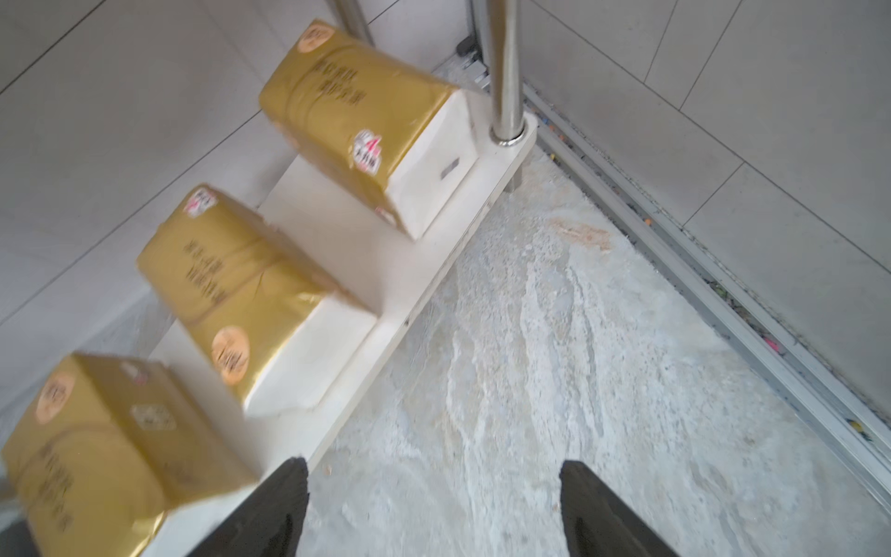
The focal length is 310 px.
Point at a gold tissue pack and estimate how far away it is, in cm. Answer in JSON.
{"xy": [376, 120], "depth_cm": 19.4}
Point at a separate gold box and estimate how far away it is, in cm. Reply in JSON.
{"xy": [112, 449], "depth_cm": 19.5}
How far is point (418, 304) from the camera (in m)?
0.248
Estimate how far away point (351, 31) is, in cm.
27.9
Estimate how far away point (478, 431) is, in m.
0.270
